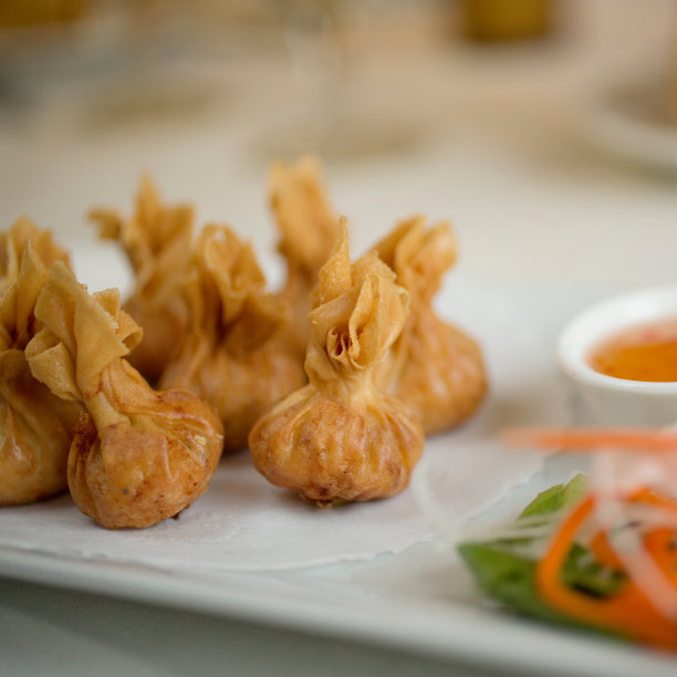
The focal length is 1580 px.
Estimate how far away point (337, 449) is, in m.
0.357
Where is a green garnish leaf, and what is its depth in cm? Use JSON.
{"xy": [520, 568], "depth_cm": 31.4}
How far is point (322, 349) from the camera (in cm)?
36.0
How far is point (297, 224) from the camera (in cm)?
42.8
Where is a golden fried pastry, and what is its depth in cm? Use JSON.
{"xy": [344, 395], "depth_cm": 36.3}
